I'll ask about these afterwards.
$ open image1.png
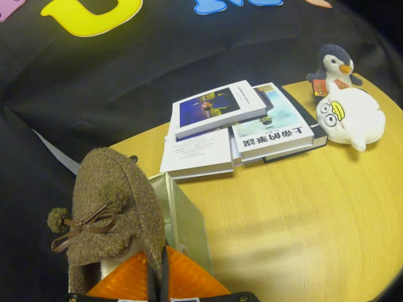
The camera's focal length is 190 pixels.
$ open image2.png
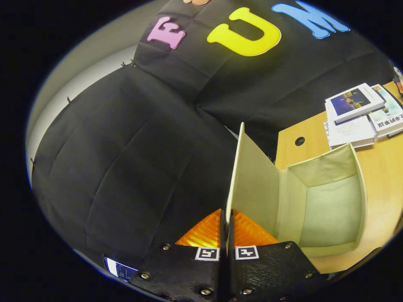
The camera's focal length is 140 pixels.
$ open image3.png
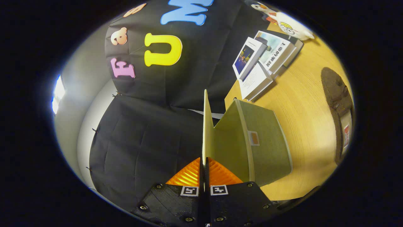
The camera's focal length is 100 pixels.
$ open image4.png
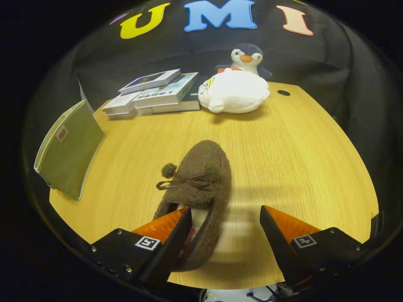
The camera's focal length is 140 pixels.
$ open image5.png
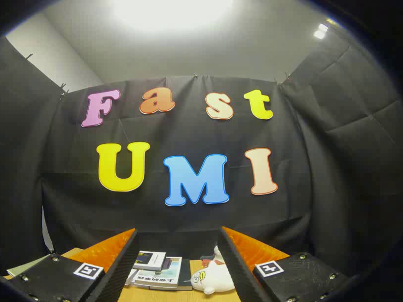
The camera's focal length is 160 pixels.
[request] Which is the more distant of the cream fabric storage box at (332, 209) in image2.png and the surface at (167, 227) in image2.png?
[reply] surface at (167, 227) in image2.png
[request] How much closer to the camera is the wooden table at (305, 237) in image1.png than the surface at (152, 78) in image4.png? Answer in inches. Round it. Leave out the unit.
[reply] 7
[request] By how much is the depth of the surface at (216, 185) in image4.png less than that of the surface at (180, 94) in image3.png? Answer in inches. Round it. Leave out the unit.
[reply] 30
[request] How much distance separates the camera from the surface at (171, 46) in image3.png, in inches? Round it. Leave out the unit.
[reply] 20
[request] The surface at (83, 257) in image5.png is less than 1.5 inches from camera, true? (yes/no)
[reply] No
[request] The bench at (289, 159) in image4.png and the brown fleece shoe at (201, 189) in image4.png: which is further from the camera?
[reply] bench
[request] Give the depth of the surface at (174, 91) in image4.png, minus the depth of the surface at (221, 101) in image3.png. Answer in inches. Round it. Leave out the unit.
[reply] -24
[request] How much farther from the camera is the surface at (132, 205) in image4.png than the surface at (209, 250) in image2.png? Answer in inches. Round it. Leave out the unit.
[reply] 7
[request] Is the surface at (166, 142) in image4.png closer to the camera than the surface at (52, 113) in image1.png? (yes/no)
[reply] Yes
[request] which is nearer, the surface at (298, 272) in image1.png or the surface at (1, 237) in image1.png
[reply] surface at (298, 272) in image1.png
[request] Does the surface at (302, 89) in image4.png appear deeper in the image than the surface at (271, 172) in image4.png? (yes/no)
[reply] Yes
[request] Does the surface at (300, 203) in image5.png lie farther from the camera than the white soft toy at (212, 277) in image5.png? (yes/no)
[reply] Yes
